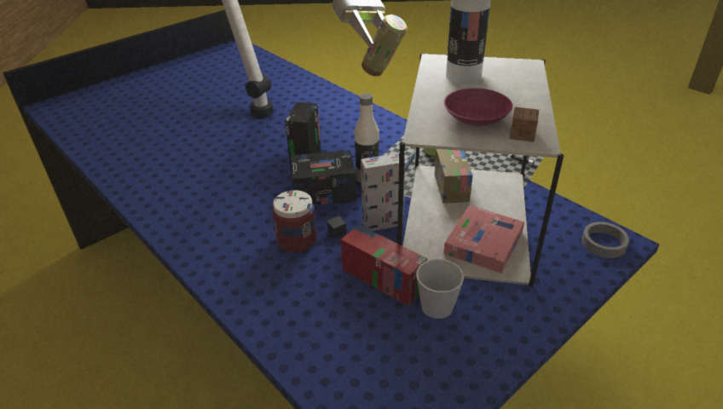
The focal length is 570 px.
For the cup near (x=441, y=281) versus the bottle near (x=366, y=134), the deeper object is the bottle.
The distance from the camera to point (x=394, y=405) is 94.4 cm.
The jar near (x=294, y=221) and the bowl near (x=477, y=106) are 43.8 cm apart.
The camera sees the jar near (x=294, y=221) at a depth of 118.6 cm.
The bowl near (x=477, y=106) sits 109.1 cm from the camera.
